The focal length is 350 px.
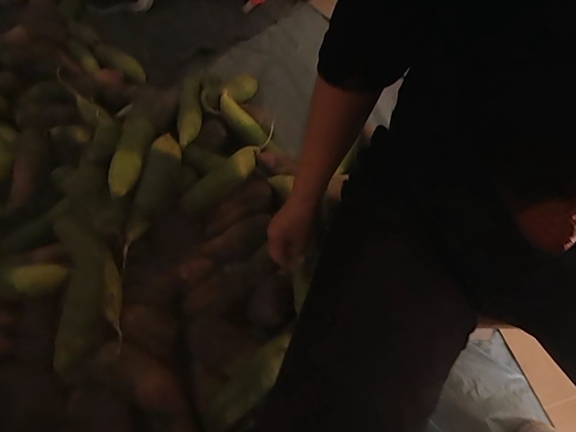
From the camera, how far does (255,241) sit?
719 millimetres

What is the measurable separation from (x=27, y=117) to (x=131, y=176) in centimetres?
47.4

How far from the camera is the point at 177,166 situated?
0.694 metres

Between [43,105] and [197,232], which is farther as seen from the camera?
[43,105]

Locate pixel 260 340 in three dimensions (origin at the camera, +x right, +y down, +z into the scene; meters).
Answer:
(-0.047, 0.212, 0.597)

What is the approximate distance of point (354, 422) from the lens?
20.05 inches

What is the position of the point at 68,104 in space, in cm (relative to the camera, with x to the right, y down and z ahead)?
(-54.9, -27.8, 87.6)

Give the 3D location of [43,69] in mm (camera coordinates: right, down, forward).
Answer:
(-623, -374, 894)

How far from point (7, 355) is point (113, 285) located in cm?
21.7

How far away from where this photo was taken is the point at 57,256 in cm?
67.4

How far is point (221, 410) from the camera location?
50.2 centimetres

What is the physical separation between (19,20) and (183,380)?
1.145 meters

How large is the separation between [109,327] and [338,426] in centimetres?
41.5

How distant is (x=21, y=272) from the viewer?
2.013 ft

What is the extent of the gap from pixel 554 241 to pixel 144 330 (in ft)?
1.919

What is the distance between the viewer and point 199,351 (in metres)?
0.589

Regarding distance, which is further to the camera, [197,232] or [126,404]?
[197,232]

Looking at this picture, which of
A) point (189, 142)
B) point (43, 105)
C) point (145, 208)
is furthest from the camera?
point (43, 105)

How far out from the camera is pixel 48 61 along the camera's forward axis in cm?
87.8

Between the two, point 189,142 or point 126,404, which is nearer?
point 126,404

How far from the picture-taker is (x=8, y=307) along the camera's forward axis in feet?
2.120

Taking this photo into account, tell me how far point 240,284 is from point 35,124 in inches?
27.68

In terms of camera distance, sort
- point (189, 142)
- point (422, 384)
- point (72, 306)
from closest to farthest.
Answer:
point (422, 384) → point (72, 306) → point (189, 142)
